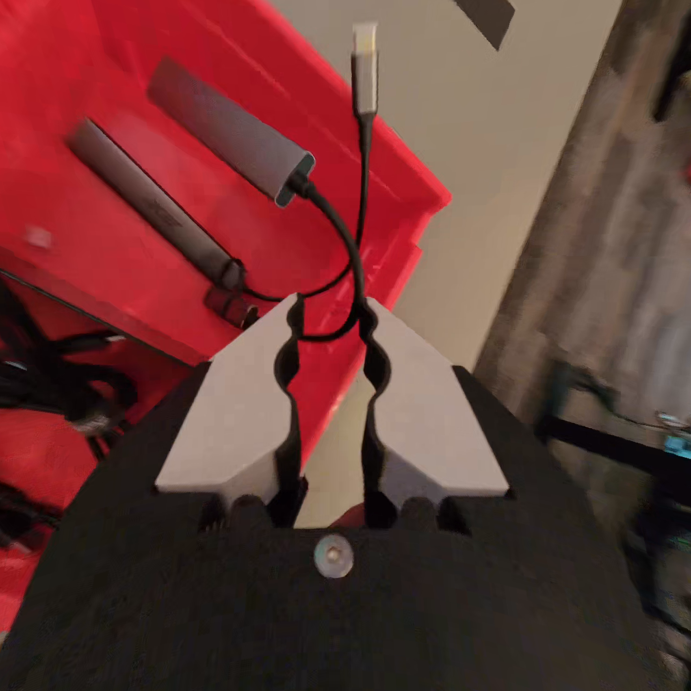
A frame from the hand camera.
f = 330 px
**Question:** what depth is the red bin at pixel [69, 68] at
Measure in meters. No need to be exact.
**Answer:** The camera is separated from the red bin at pixel [69, 68] by 0.16 m.

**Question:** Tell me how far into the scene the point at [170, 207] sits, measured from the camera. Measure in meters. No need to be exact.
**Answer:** Relative to the camera, the point at [170, 207] sits at a depth of 0.19 m.

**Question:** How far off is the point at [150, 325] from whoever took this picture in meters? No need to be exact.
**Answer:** The point at [150, 325] sits 0.21 m from the camera.

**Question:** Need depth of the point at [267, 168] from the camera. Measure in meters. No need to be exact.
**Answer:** Along the camera's viewing axis, the point at [267, 168] is 0.12 m out.

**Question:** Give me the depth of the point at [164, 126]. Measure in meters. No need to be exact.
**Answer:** The camera sees the point at [164, 126] at a depth of 0.20 m.

